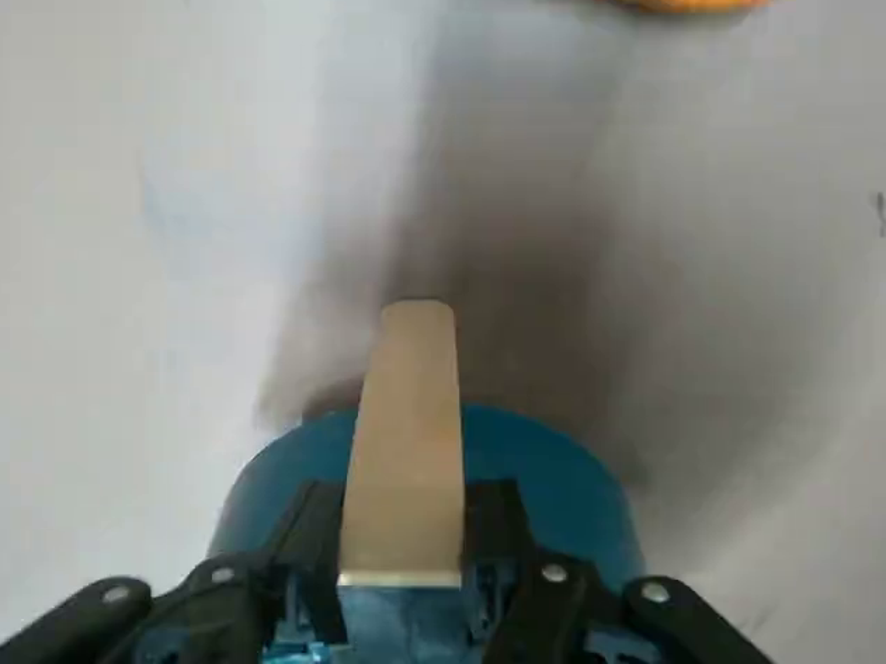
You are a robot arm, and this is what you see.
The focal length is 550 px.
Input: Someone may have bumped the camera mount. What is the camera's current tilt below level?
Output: 60 deg
